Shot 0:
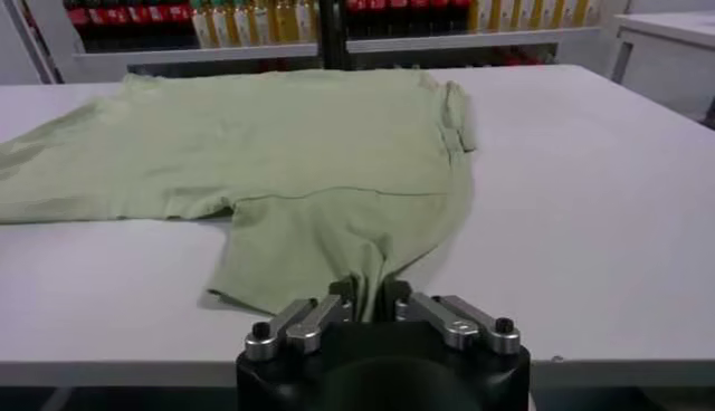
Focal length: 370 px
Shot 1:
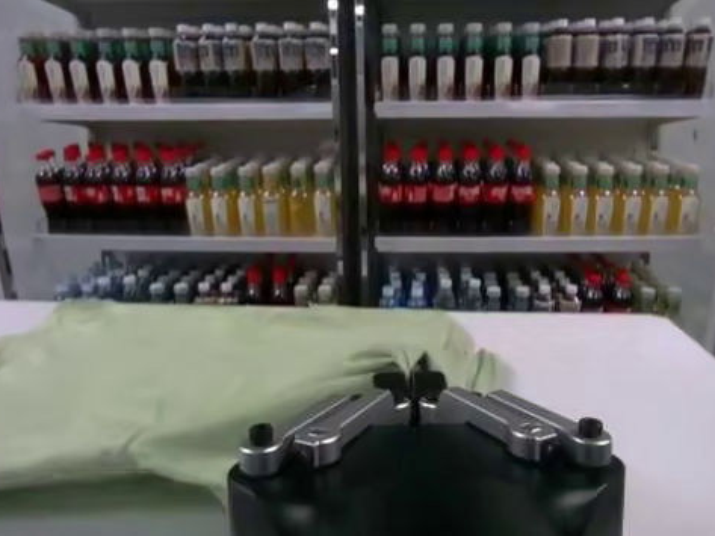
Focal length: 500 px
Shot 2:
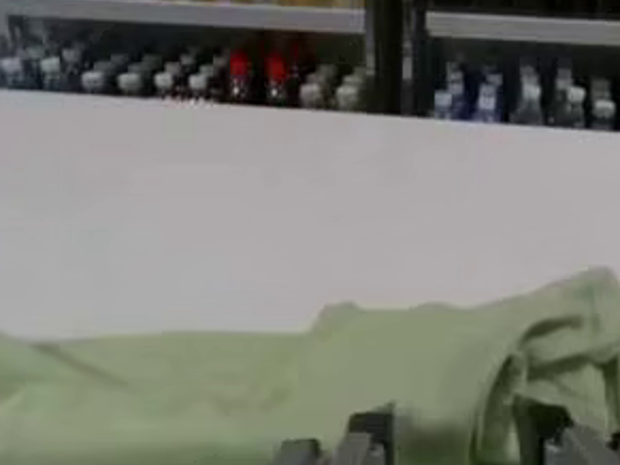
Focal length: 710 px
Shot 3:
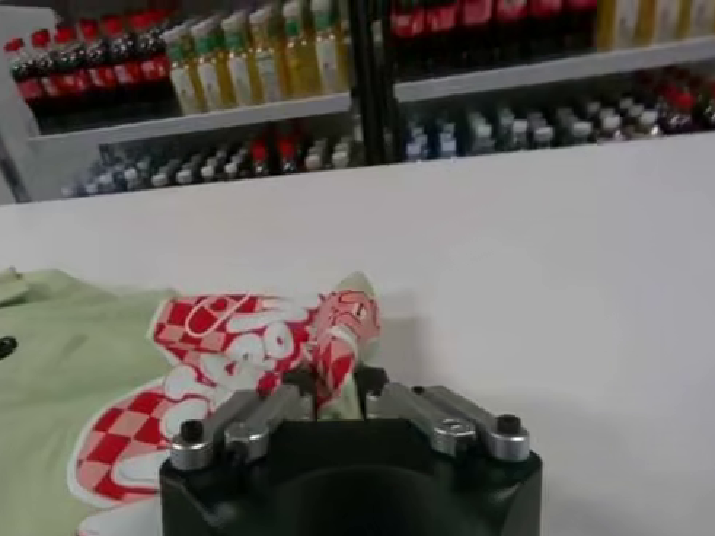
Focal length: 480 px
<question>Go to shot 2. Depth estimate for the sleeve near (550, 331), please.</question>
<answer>26.3 cm</answer>
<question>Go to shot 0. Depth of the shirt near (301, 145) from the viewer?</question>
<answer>41.4 cm</answer>
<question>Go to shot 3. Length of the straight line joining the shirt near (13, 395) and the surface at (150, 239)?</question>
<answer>17.7 cm</answer>
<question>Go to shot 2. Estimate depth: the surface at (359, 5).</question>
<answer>126.4 cm</answer>
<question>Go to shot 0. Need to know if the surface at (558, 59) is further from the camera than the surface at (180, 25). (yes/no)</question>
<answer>Yes</answer>
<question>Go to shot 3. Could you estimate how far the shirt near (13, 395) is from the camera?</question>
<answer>25.7 cm</answer>
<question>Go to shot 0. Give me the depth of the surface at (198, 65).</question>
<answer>155.9 cm</answer>
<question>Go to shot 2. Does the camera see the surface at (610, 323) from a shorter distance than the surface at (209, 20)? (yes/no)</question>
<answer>Yes</answer>
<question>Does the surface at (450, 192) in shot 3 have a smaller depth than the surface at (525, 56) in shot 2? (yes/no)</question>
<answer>Yes</answer>
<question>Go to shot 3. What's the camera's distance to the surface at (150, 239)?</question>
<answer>40.5 cm</answer>
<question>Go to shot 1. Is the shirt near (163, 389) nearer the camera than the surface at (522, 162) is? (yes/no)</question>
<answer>Yes</answer>
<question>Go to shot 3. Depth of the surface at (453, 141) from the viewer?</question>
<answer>118.0 cm</answer>
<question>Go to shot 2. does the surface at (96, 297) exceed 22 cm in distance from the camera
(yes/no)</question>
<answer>Yes</answer>
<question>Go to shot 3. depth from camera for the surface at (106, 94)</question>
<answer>117.8 cm</answer>
